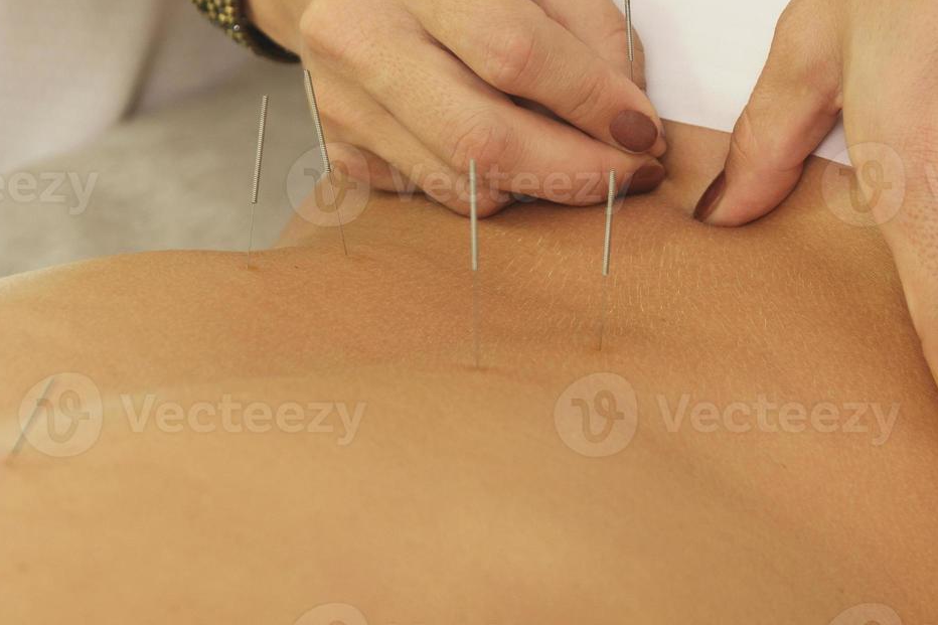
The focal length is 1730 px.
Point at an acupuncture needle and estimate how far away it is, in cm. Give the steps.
Location: (475, 269)
Edges: (473, 158), (476, 368)
Span in the image = √((476 − 473)² + (368 − 158)²) = 210 px
Actual span ≈ 4.3 cm
Depth = focal length × actual span ÷ span in the image = 1730 × 4.3 ÷ 210 = 35.4 cm
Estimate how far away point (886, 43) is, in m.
0.36
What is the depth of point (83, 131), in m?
0.57
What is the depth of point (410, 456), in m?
0.30
